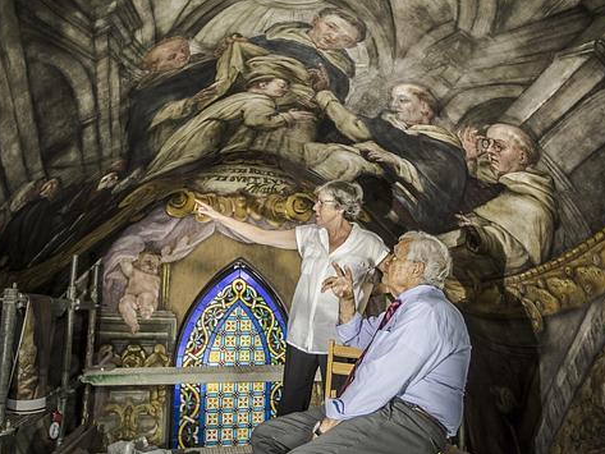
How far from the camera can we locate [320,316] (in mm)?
4036

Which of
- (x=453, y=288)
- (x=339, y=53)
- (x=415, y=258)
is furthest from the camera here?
(x=453, y=288)

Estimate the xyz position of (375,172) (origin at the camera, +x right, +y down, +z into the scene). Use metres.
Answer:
(0.66, -0.50, 4.88)

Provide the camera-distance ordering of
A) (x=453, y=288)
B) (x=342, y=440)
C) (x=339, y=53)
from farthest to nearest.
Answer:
1. (x=453, y=288)
2. (x=339, y=53)
3. (x=342, y=440)

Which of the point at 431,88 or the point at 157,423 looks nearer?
the point at 431,88

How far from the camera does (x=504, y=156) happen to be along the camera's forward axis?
3.61 m

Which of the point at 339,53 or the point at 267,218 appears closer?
the point at 339,53

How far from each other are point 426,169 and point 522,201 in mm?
834

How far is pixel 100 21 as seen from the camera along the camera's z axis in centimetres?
266

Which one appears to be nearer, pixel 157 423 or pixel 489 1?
pixel 489 1

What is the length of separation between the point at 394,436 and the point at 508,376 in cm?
254

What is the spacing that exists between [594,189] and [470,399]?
8.67 ft

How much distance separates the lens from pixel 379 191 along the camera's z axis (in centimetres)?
516

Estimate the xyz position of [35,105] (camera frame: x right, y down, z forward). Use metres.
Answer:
(-1.33, -0.61, 2.75)

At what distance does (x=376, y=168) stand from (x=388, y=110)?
93cm

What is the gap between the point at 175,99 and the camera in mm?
3661

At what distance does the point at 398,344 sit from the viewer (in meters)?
2.25

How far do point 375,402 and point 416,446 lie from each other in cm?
28

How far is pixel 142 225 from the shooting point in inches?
253

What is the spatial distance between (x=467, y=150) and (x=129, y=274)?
13.7 ft

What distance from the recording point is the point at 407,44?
10.7 ft

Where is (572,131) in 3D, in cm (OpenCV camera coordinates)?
(160, -57, 318)

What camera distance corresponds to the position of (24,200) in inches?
129
